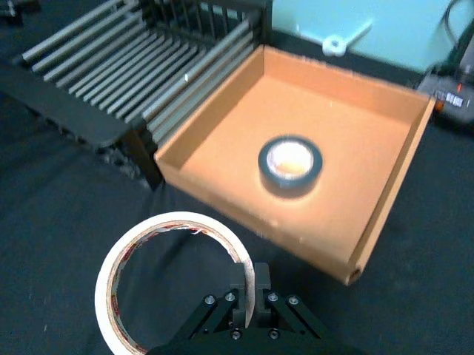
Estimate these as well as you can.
I need the width of the brown box. Answer in a sentence. Edge to edge, the brown box spans 20.2 cm.
I want to know how far the brown box is from the camera. Answer in a sentence. In camera coordinates, the brown box has a depth of 32.4 cm.
distance from camera to the white tape at (117, 338)? Answer in a sentence. The camera is separated from the white tape at (117, 338) by 16.6 cm.
